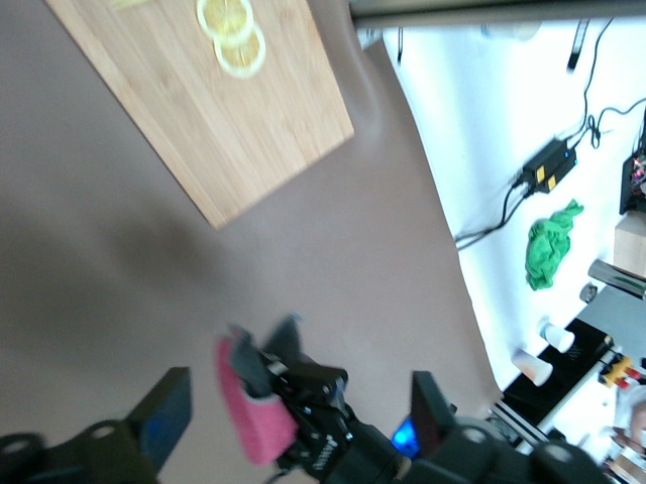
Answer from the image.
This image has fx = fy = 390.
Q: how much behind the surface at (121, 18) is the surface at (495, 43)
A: about 27.6 cm
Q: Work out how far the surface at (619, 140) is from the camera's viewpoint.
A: about 100.3 cm
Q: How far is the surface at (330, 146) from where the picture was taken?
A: about 55.3 cm
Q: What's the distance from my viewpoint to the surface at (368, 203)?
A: about 64.3 cm
